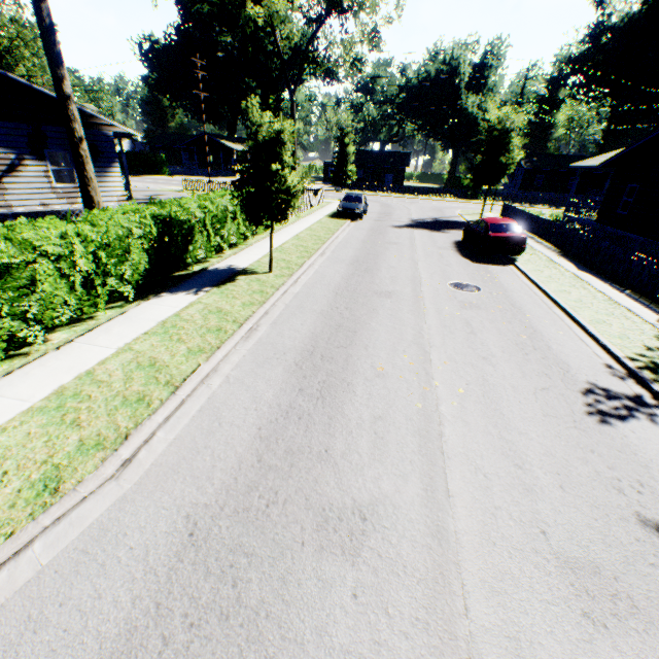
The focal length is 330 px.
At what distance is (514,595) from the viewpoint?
3.37m

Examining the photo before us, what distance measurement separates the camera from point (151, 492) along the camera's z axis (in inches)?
164

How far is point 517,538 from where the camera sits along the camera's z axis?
3.90m

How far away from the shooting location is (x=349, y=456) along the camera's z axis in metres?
4.83

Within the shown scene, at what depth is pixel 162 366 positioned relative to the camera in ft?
21.0

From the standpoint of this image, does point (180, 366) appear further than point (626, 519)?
Yes

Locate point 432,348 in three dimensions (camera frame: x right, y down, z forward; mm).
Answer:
(2460, 453, 7832)

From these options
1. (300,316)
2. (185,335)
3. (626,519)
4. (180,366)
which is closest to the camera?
(626,519)

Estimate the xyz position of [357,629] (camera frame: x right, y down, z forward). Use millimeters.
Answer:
(262, 2776, 3047)

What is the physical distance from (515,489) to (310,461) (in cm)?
283

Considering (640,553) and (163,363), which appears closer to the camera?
(640,553)

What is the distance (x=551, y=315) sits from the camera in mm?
10102

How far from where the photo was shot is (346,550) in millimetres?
3666

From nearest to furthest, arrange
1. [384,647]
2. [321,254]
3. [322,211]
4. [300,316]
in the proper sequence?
[384,647], [300,316], [321,254], [322,211]

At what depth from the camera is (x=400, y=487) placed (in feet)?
14.5

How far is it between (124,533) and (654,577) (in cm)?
586

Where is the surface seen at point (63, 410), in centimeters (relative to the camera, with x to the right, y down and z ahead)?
(-420, 128, 520)

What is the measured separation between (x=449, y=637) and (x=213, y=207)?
44.6 ft

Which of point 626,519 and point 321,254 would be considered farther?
point 321,254

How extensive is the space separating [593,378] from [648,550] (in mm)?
4078

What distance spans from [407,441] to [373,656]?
2.67m

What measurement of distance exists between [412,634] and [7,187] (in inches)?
811

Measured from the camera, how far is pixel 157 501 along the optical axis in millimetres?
4051
